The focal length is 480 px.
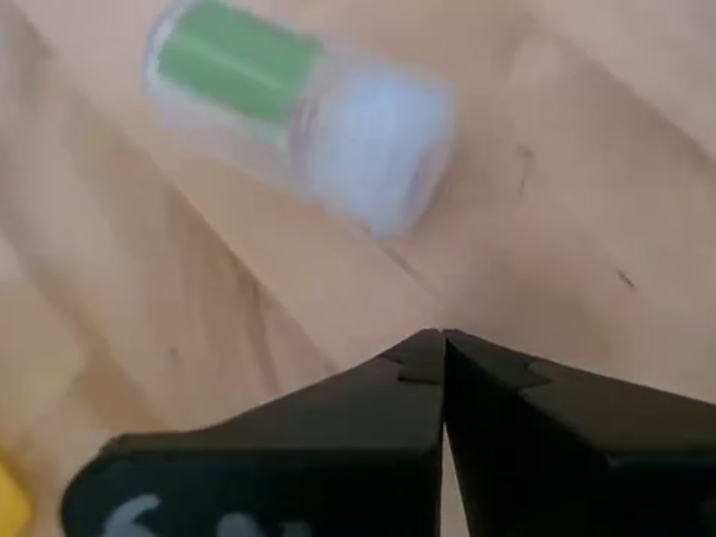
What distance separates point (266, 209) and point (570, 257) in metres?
0.07

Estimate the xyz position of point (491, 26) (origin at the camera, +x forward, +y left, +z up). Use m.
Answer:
(0.100, -0.028, 0.051)

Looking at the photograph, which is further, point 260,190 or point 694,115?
point 260,190

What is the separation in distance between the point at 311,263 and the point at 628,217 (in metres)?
0.07

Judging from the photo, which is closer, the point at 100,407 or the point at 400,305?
the point at 400,305

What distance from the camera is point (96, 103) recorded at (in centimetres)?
13.2

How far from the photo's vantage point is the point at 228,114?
0.378ft

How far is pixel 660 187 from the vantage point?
0.292ft

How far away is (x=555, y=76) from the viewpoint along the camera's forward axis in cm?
9.6

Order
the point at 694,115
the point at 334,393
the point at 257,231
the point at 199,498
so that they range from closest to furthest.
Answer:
the point at 199,498, the point at 334,393, the point at 694,115, the point at 257,231

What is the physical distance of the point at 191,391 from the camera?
121 millimetres

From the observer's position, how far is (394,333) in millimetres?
105

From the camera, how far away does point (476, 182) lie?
3.94 inches

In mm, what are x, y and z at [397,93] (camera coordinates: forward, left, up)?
(103, -9, 37)

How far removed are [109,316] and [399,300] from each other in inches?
3.00

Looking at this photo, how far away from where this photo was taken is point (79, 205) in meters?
0.13

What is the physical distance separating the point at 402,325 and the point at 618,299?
0.145 ft

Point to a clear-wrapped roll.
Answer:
(303, 115)
